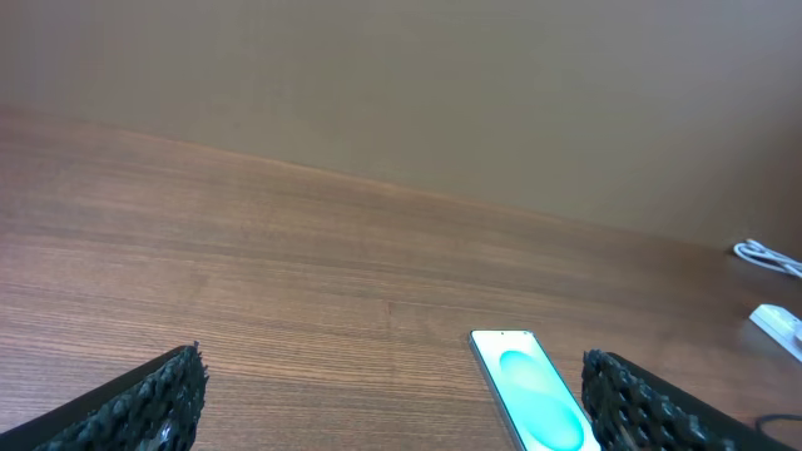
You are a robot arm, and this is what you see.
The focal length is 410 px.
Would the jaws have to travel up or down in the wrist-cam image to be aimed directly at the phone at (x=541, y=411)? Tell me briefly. Down, toward the phone at (x=541, y=411).
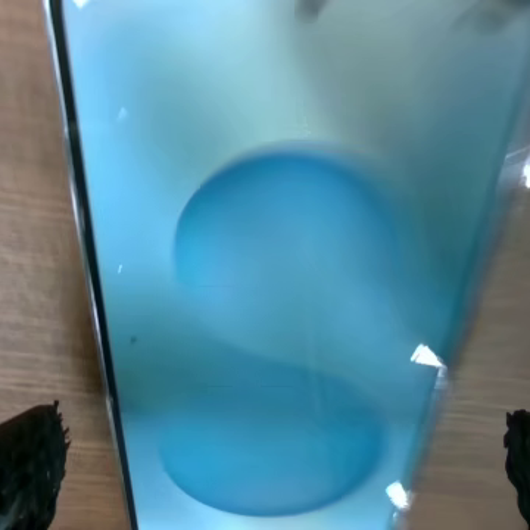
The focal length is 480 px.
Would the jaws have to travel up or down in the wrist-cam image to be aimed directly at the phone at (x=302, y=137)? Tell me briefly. Up, toward the phone at (x=302, y=137).
